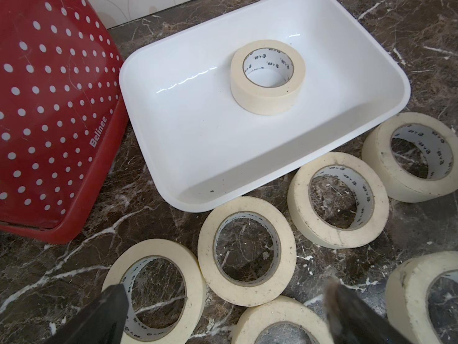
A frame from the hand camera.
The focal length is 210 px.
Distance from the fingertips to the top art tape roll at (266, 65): 0.36 m.
